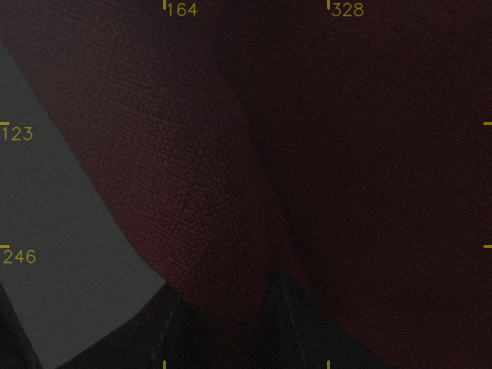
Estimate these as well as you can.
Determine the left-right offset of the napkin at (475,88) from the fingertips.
Right by 5.0 cm.
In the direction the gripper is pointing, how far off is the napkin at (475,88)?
~1.3 cm.
